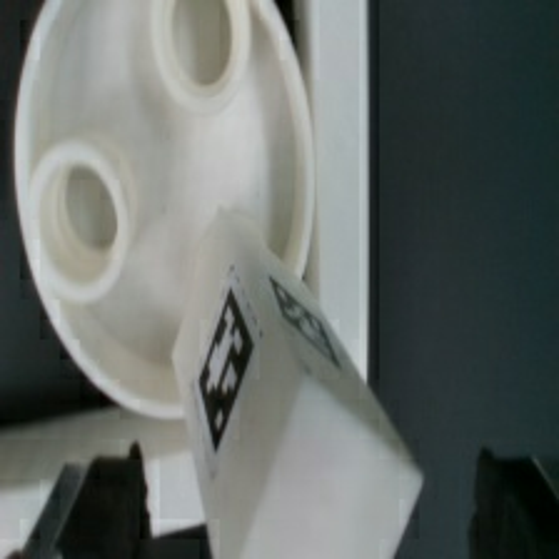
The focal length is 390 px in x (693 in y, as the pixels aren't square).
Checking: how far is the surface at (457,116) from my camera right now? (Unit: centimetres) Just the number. 18.4
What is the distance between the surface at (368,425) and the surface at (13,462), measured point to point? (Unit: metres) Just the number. 0.141
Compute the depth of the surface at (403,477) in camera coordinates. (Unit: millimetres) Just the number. 92
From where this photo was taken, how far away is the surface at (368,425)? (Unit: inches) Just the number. 3.6
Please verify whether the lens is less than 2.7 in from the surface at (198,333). No
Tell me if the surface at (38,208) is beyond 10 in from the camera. No
